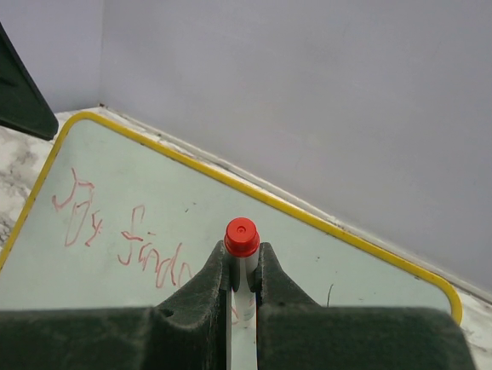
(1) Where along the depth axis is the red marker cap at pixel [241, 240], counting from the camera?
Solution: approx. 9.9cm
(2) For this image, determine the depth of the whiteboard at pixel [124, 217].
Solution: approx. 23.6cm
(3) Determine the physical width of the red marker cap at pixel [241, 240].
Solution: approx. 1.0cm
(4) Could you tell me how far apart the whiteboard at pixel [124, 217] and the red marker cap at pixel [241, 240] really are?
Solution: approx. 16.5cm
